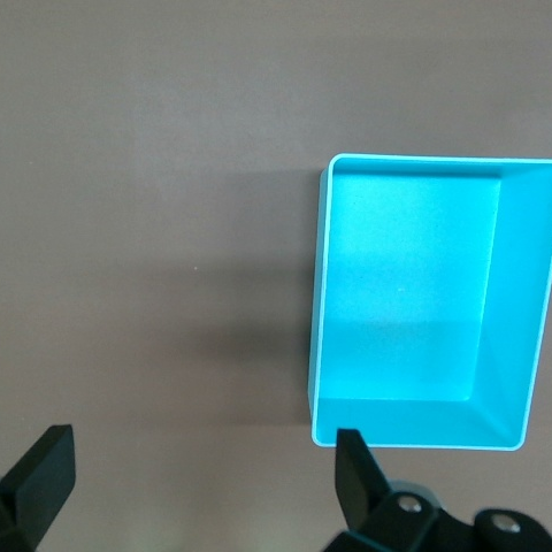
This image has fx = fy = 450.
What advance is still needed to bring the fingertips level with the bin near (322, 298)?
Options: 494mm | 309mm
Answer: 309mm
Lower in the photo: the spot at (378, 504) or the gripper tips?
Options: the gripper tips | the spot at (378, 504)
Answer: the spot at (378, 504)
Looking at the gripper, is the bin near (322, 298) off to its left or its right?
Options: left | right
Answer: right
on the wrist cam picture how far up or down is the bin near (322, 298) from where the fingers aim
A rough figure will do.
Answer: up by 2mm
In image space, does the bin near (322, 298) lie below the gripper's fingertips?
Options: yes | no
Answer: no
